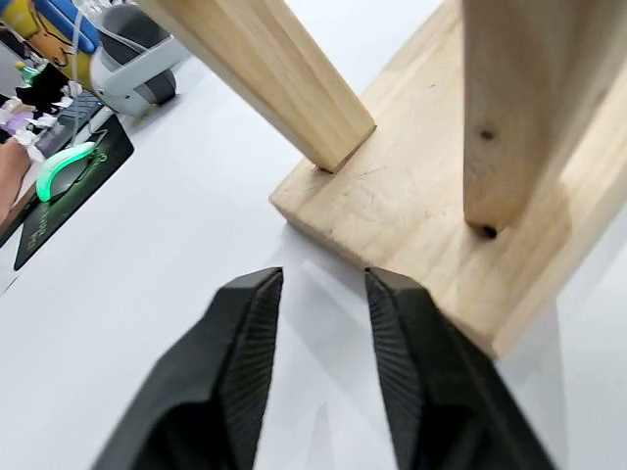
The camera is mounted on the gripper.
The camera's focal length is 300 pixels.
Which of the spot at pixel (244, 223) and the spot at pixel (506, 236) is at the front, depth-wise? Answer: the spot at pixel (506, 236)
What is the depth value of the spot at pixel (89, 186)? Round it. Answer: approximately 44 centimetres
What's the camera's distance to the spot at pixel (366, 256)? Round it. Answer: approximately 12 centimetres
